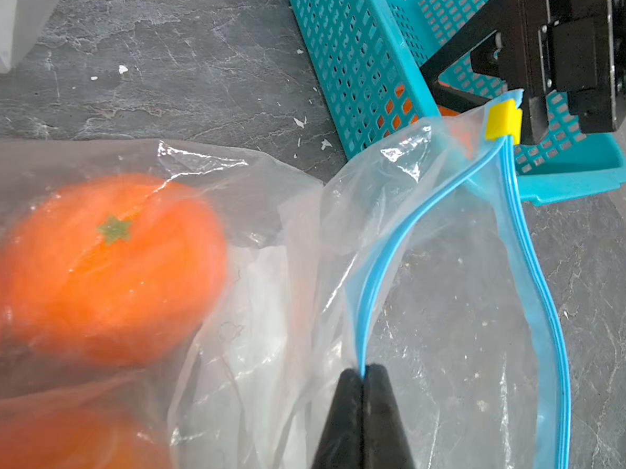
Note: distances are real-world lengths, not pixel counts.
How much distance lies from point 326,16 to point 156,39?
0.115m

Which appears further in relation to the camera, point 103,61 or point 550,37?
point 103,61

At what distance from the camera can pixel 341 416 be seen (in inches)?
3.14

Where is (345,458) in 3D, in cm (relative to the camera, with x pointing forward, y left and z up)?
(7.0, -0.7, -3.8)

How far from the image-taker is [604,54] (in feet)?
0.385

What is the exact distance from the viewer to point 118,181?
6.73 inches

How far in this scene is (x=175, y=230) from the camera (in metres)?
0.168

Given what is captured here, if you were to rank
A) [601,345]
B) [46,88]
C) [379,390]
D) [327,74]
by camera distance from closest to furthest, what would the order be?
[379,390]
[46,88]
[327,74]
[601,345]

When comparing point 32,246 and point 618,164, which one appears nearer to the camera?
point 32,246

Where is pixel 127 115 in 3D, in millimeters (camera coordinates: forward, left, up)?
(207, 101, 63)

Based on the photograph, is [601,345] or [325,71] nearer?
[325,71]

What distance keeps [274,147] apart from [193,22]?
0.349 ft

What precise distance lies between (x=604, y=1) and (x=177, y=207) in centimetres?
19.5

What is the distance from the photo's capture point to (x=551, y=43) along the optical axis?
130mm

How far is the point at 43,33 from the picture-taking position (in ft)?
0.670

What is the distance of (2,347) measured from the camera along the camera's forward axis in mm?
142

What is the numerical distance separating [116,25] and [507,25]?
226 millimetres

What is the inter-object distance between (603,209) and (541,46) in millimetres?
471

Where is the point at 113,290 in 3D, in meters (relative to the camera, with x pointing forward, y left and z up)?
(0.147, 0.073, -0.018)

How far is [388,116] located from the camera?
0.194m

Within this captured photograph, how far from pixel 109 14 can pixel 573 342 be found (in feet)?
1.434

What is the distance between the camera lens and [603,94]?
125mm

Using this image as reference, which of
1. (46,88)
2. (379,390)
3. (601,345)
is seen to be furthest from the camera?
(601,345)
